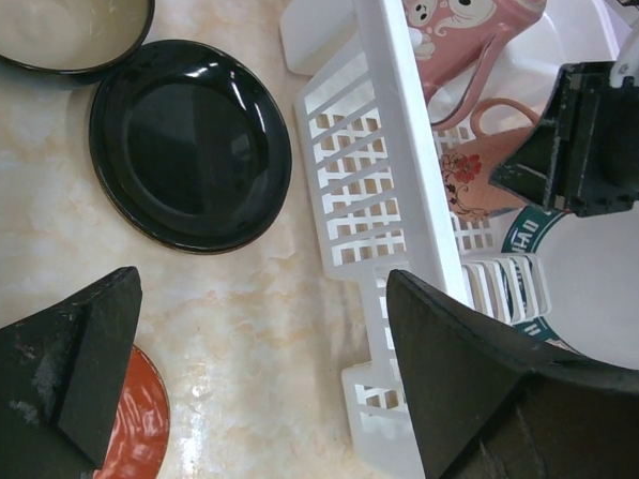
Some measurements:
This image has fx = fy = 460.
Swinging the camera to the right, is the pink mug near <474, 4> lost from view later or earlier than the middle of the current shot? later
Which side of the image centre has room free of the bowl near <55, 18>, left or right? right
To find the bowl near <55, 18> in a copy of this photo flipped top-to-bottom, should you look on the right or left? left
